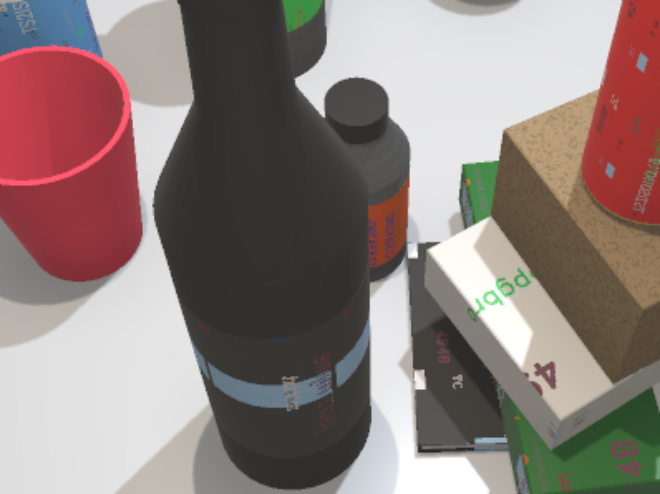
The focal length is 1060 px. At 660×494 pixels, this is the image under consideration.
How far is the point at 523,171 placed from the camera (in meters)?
0.450

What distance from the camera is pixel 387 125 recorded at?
0.498 metres

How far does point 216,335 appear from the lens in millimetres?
396

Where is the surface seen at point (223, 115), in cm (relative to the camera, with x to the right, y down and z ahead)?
(-3.2, -3.9, 32.1)

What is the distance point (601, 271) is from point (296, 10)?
0.910 feet

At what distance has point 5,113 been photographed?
0.553 m

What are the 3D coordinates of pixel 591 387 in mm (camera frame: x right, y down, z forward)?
(113, 61, 453)

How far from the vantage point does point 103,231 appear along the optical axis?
0.547 m

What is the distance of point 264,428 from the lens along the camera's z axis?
1.493ft

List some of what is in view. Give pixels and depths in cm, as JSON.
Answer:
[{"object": "bottle", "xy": [262, 217], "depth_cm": 34.4}, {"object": "box", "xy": [624, 262], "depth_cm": 41.1}, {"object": "cup", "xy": [50, 136], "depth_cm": 57.8}]

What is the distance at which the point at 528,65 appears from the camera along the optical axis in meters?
0.661

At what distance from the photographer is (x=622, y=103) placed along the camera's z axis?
14.76 inches
